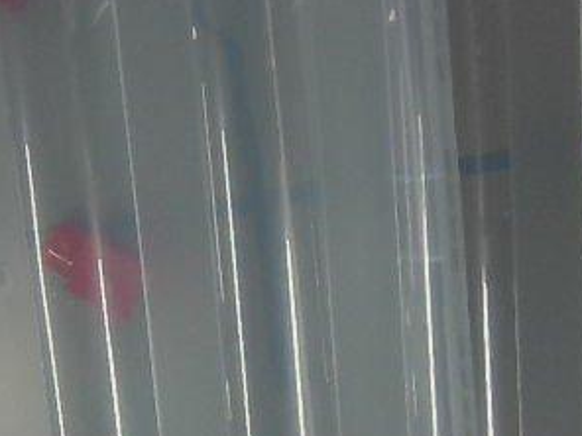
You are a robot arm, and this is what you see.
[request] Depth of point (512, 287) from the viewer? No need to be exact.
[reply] Measured from the camera, point (512, 287) is 19 inches away.
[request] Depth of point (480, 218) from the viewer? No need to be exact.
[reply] Measured from the camera, point (480, 218) is 19 inches away.
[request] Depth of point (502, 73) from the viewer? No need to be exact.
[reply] Measured from the camera, point (502, 73) is 19 inches away.
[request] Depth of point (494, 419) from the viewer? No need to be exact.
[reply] Measured from the camera, point (494, 419) is 19 inches away.
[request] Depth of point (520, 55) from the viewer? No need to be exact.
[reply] Measured from the camera, point (520, 55) is 19 inches away.
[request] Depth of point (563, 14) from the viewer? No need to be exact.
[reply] Measured from the camera, point (563, 14) is 19 inches away.
